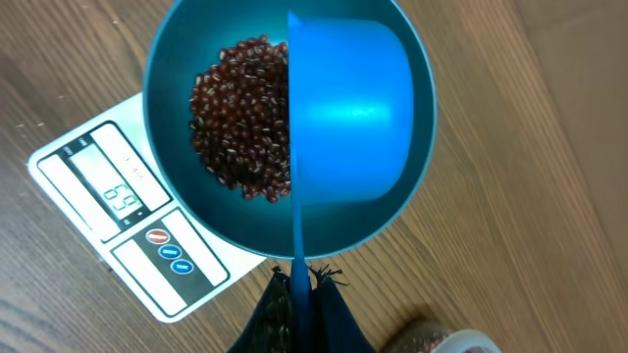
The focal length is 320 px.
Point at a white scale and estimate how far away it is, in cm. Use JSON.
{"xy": [94, 171], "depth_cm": 21.4}
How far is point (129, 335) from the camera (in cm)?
24.3
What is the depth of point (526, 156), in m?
0.381
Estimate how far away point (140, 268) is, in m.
0.229
